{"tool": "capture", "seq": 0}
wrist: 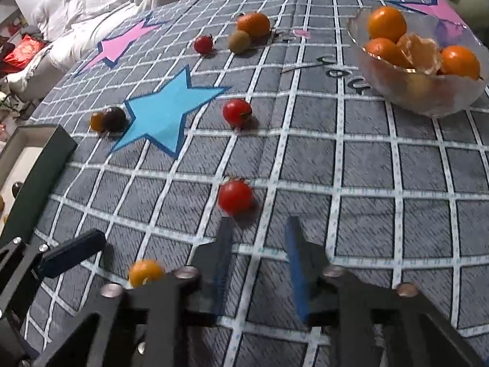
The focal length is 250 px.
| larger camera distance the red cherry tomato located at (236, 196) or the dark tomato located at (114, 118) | The dark tomato. |
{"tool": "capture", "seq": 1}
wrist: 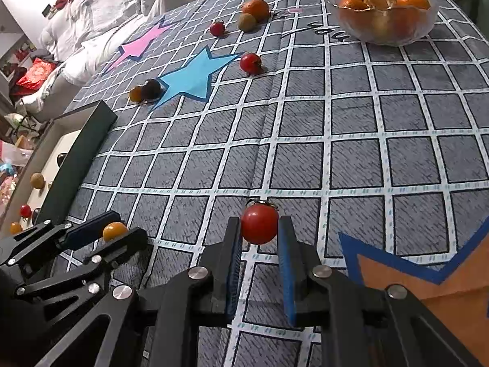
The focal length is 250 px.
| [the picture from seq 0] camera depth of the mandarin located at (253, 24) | 10 inches. |
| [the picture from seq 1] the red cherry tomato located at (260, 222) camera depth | 4 inches. |
